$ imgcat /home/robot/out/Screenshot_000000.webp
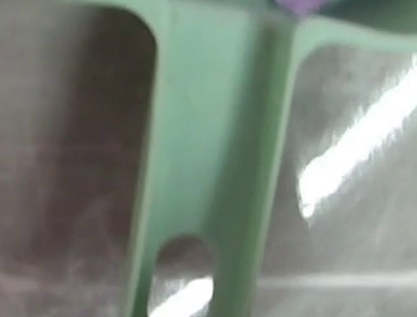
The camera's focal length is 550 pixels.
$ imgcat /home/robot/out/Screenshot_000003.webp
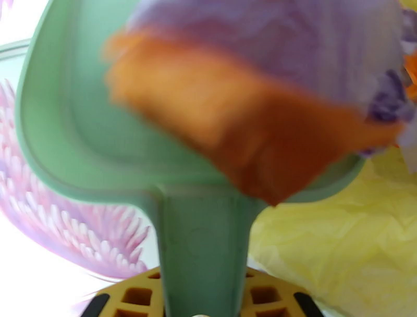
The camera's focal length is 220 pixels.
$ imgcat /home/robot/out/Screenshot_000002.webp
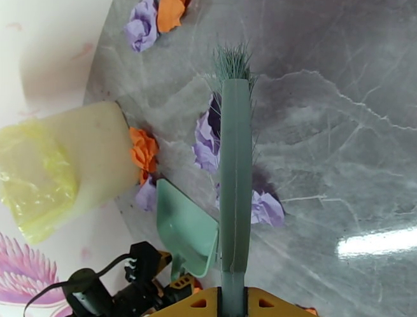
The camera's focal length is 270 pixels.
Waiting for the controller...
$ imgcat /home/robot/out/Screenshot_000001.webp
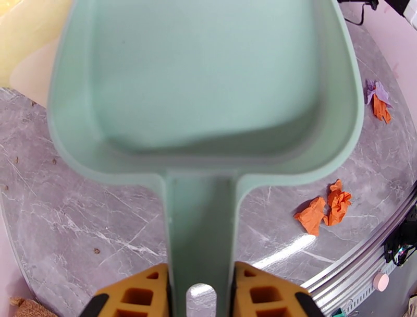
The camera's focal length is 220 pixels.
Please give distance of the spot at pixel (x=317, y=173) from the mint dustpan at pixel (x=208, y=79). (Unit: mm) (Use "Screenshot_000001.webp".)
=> I'd say 64 millimeters.
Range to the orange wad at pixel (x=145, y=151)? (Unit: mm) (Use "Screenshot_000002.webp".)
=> I'd estimate 407 millimeters.
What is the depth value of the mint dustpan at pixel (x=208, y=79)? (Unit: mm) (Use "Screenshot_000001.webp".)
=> 98 millimeters.
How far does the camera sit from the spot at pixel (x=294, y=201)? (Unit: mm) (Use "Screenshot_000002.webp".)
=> Estimated at 241 millimeters.
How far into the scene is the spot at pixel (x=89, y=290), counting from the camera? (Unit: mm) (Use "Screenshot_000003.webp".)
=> I'd estimate 375 millimeters.
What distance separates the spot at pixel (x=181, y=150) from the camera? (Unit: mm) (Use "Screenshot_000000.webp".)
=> It's 108 millimeters away.
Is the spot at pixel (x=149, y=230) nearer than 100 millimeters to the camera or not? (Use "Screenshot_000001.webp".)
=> No.
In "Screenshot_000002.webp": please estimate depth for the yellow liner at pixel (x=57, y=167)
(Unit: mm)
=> Close to 382 millimeters.
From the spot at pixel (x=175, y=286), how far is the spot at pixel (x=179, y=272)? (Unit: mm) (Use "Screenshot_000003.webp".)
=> Around 6 millimeters, point to point.
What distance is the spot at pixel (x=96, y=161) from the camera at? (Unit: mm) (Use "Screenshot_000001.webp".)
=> 80 millimeters from the camera.
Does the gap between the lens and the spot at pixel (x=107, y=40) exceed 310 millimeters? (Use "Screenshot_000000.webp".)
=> No.
